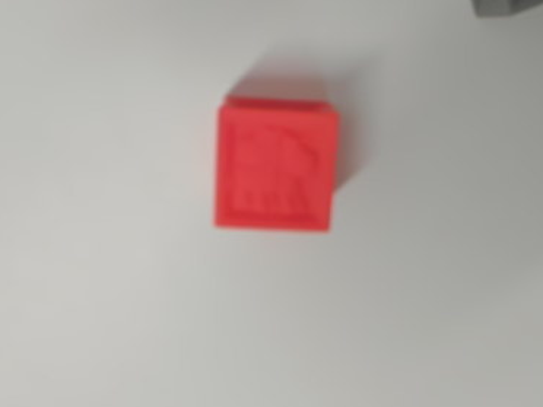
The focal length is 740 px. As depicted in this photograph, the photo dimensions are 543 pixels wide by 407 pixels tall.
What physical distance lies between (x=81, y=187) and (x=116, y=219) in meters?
0.024

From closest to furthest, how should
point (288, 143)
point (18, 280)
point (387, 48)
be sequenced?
point (288, 143) < point (387, 48) < point (18, 280)

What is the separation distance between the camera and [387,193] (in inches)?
15.33

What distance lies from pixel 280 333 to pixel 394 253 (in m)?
0.077

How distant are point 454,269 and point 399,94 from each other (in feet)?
0.325

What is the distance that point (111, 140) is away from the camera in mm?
383

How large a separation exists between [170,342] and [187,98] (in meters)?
0.135

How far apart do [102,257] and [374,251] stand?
0.146 meters

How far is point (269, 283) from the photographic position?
1.315 feet

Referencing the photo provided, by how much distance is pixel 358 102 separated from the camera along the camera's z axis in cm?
37.9

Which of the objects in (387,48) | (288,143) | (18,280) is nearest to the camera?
(288,143)

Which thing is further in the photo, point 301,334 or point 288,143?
point 301,334

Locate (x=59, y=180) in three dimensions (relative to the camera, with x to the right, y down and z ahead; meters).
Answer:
(-0.111, -0.012, 0.387)

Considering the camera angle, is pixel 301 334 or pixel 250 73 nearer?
pixel 250 73

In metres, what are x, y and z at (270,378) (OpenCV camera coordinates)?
(0.000, 0.099, 0.414)

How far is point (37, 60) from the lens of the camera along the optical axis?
0.373m

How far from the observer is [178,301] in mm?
403

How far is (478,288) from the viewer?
40.2 cm

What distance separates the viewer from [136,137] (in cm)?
38.2

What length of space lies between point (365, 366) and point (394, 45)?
0.572ft

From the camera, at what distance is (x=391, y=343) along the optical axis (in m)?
0.409

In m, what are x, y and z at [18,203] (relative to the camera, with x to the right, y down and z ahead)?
(-0.133, 0.000, 0.390)

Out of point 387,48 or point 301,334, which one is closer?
point 387,48
